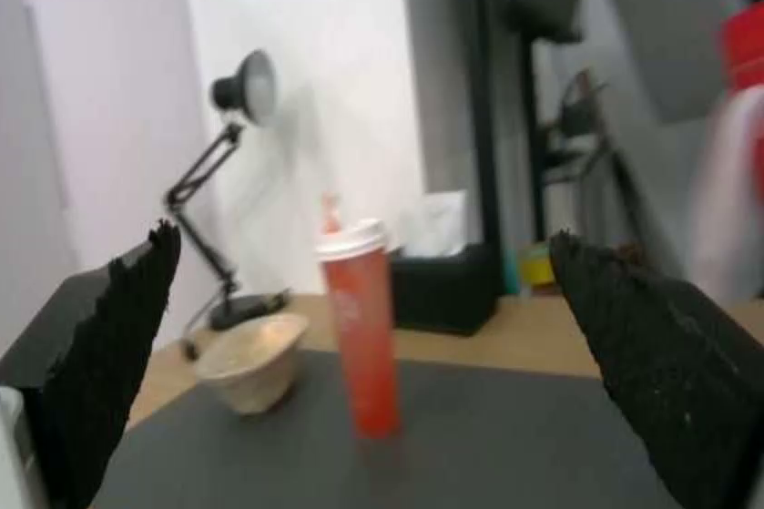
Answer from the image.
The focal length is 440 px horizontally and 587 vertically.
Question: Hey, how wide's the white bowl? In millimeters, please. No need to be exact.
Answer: 177 mm

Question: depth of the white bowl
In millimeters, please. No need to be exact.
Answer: 575 mm

